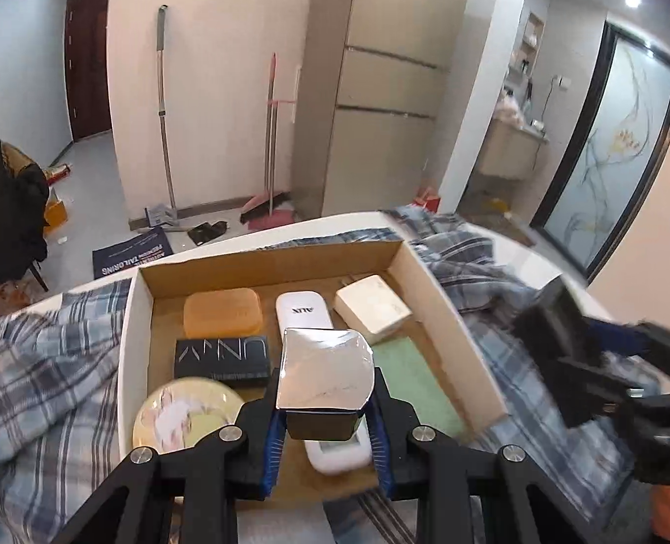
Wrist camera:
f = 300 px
From the viewpoint of this photo, point (249, 135) is 139 centimeters away.
Relative to the camera, the shiny silver-topped black block at (324, 379) sits at a depth of 9 centimeters.
Comparing how far the white remote control at (303, 311) and the black flat case at (222, 356) are from the camera, the nearer is the black flat case.
The picture puts the open cardboard box at (445, 310) at a depth of 23 centimeters.
Between point (313, 54) and point (439, 222), the one that comes first in depth is point (439, 222).
Depth-wise, point (522, 142) exceeds point (488, 274) by 134 centimeters.
